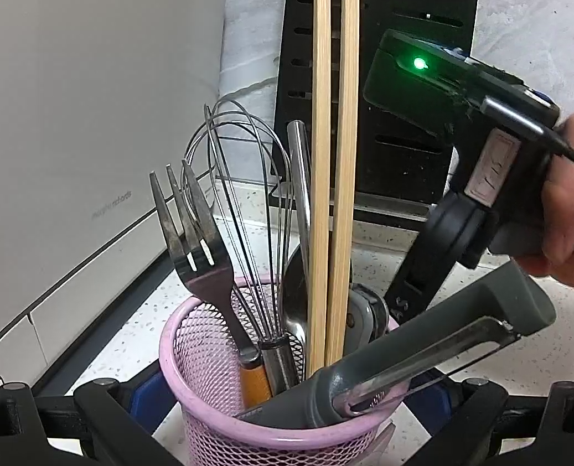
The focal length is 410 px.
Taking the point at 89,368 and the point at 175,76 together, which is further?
the point at 175,76

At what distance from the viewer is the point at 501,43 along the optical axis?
33.3 centimetres

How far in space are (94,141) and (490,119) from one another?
0.209m

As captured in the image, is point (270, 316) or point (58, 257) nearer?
point (270, 316)

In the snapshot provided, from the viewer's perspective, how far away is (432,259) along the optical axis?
0.162 m

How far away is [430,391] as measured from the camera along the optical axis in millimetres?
116

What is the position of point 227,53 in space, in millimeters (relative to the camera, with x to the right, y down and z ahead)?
(-61, -184, 396)

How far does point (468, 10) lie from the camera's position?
0.936ft

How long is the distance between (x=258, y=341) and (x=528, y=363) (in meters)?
0.240

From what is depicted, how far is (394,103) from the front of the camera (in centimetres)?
16.7

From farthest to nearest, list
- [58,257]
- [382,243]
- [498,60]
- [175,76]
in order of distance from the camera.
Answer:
[382,243]
[498,60]
[175,76]
[58,257]

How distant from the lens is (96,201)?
238mm

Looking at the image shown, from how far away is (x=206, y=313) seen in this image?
0.154 metres

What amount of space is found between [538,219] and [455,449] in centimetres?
13.9

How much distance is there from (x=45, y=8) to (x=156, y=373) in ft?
0.569

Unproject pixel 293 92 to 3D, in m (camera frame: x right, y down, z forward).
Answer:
(0.005, -0.124, 0.353)

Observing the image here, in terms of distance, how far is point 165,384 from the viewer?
4.89 inches

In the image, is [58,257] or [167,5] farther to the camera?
[167,5]

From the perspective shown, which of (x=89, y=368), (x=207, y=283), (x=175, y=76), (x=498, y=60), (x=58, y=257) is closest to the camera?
(x=207, y=283)

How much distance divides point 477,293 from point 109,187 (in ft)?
0.770

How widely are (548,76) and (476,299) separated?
14.94 inches

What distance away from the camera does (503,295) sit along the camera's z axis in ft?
0.237

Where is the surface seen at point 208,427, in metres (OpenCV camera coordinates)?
(-0.022, 0.052, 0.103)
